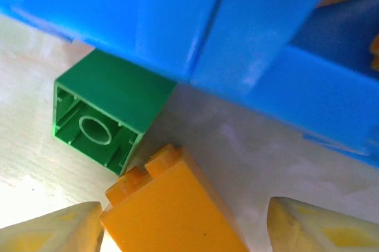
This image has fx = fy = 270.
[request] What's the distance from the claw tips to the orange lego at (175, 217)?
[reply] About 14 millimetres.
